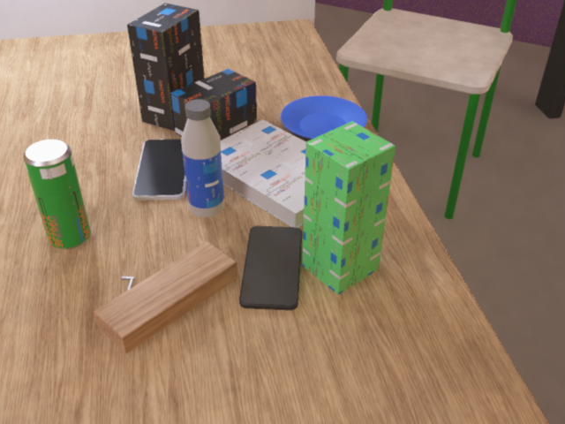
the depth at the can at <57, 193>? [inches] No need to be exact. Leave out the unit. 30
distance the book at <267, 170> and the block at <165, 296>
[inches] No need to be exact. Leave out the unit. 11
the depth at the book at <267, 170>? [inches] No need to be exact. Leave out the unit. 36
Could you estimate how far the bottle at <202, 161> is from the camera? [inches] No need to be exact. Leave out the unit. 32
